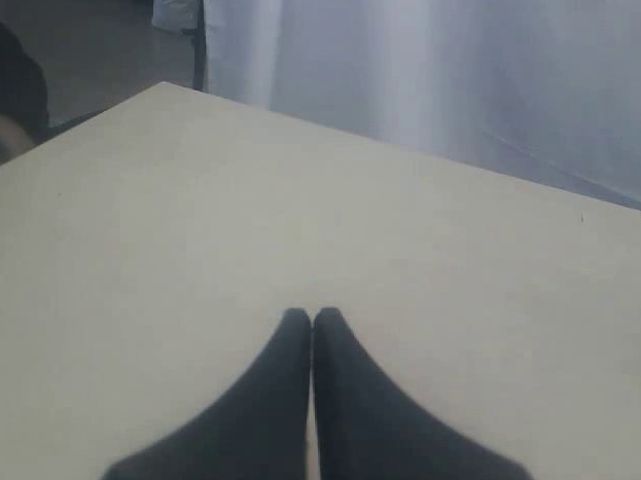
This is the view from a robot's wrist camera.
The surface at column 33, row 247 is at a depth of 37.5 centimetres.
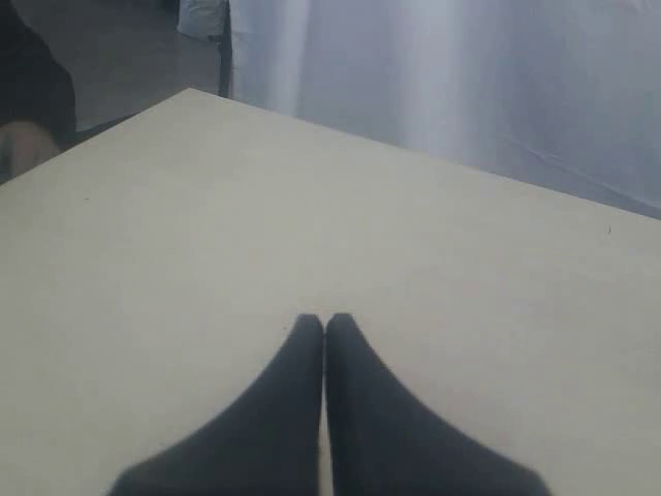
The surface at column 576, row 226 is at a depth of 59.0 centimetres.
